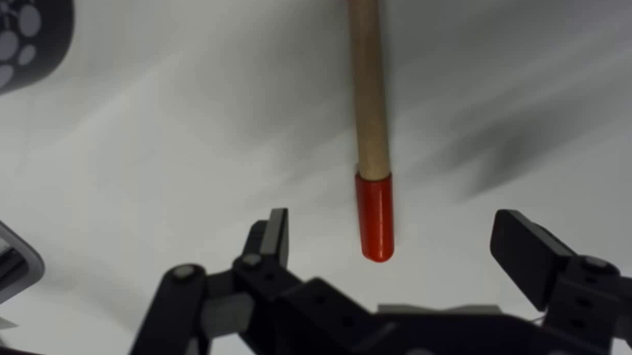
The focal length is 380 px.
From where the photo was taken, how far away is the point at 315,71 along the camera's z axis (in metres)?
0.159

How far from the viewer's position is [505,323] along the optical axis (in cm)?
9.3

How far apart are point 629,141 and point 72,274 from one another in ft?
0.977

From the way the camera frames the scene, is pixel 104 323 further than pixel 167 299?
Yes

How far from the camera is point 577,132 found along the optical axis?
0.166m

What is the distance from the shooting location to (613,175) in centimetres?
17.5

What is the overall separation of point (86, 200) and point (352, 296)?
0.504 ft

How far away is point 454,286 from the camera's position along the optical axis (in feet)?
0.698

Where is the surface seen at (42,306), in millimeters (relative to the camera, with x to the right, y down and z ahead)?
(-172, 81, 239)

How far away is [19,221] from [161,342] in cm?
18.0

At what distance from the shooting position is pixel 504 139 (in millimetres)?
169

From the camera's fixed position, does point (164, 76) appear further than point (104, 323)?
No

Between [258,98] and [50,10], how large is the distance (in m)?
0.084

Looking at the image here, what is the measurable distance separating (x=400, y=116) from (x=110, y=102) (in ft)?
0.426

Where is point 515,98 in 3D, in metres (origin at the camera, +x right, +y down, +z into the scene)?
(0.085, -0.034, 0.160)

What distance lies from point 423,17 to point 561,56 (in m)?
0.058

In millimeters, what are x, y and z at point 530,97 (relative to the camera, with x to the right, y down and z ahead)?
(91, -34, 160)

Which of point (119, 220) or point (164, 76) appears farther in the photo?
point (119, 220)

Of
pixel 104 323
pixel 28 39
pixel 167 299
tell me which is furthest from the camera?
pixel 104 323

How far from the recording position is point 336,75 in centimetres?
16.0

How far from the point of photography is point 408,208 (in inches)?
7.46

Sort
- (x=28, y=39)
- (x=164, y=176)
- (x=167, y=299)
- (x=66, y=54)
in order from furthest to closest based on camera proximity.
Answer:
(x=164, y=176) → (x=66, y=54) → (x=28, y=39) → (x=167, y=299)

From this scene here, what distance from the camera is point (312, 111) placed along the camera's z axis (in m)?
0.168
